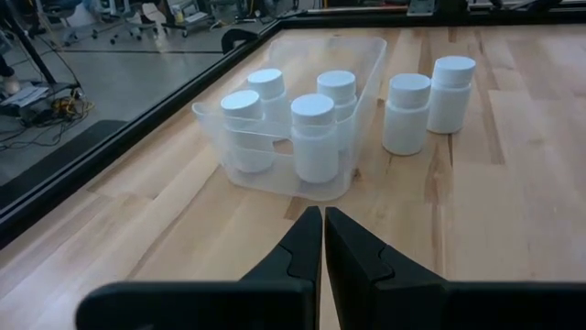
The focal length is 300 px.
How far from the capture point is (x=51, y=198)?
11.42 inches

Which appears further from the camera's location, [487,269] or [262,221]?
[262,221]

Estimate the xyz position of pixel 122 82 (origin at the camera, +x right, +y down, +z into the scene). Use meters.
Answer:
(-1.361, -0.658, 2.309)

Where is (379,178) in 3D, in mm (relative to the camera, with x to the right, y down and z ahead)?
(78, 11, 277)

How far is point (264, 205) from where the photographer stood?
0.869 ft

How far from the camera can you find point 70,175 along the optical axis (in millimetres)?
306

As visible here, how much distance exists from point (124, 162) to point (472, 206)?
1.176 ft

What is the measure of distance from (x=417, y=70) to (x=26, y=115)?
2.226m

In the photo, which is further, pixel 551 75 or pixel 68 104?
pixel 68 104

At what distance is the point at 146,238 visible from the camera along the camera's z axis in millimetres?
250

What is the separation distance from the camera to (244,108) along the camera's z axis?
258 millimetres

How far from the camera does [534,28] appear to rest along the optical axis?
535mm

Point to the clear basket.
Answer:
[274, 174]

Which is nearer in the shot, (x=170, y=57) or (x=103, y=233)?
(x=103, y=233)

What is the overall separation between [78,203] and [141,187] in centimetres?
6.1

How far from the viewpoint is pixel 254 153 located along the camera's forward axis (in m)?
0.257

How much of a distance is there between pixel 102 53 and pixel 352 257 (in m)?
3.734

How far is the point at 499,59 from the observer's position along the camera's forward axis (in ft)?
1.498
